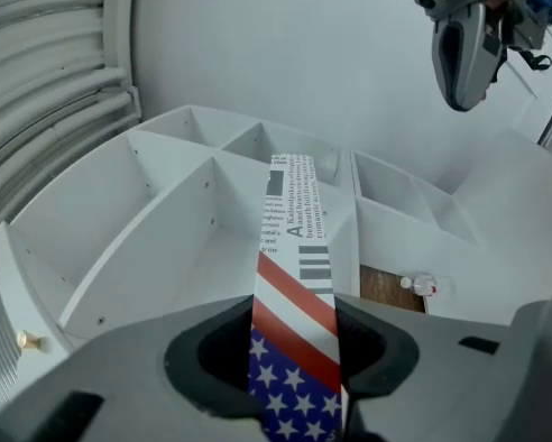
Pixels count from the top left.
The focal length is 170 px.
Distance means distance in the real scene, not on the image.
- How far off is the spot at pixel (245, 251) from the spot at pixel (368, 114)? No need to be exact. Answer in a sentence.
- The estimated distance from the spot at pixel (245, 251) to the spot at pixel (368, 114) is 81 cm.
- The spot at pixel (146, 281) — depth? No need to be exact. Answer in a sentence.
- The camera sees the spot at pixel (146, 281) at a depth of 25 cm.
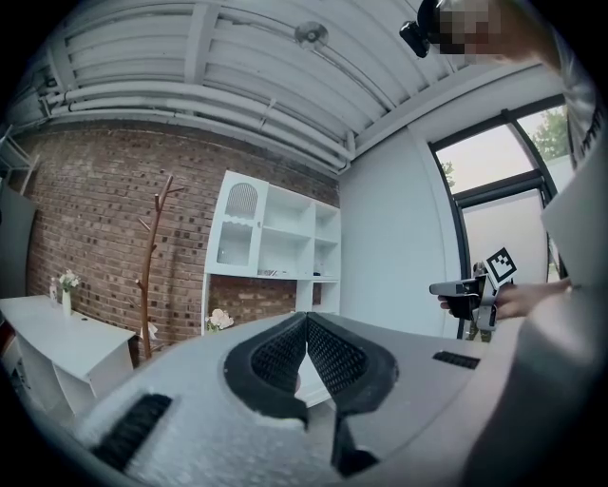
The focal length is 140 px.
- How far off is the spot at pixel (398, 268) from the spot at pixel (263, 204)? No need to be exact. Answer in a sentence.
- The estimated distance from the spot at pixel (398, 268) to the spot at pixel (263, 204) is 116 cm.
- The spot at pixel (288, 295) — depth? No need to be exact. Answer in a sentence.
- The camera sees the spot at pixel (288, 295) at a depth of 125 cm.
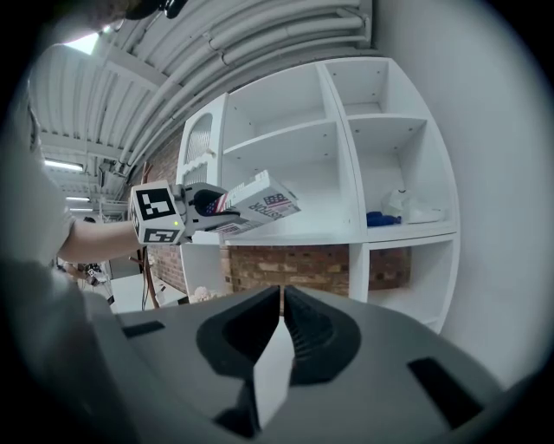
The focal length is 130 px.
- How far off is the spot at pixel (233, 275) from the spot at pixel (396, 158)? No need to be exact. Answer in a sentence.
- The estimated distance from the spot at pixel (233, 275) to the spot at pixel (396, 158) is 108 cm.
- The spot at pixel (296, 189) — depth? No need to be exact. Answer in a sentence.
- The camera sees the spot at pixel (296, 189) at a depth of 57 cm.
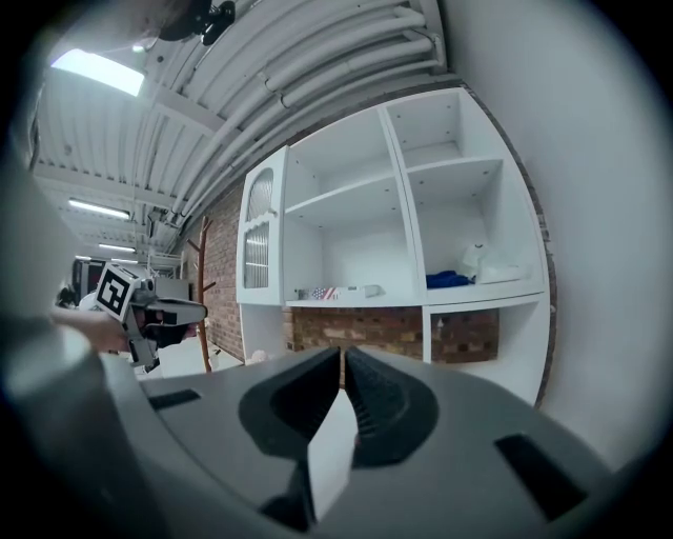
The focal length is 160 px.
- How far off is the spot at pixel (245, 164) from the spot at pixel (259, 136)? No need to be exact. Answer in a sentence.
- The estimated distance from the spot at pixel (245, 164) to the spot at pixel (259, 136) is 34 cm.
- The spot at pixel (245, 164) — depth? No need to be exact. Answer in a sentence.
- The camera sees the spot at pixel (245, 164) at a depth of 137 cm.
